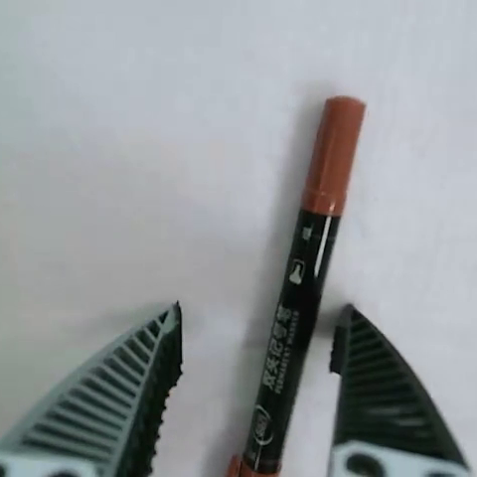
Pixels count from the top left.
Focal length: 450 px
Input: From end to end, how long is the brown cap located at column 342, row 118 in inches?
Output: 1.2
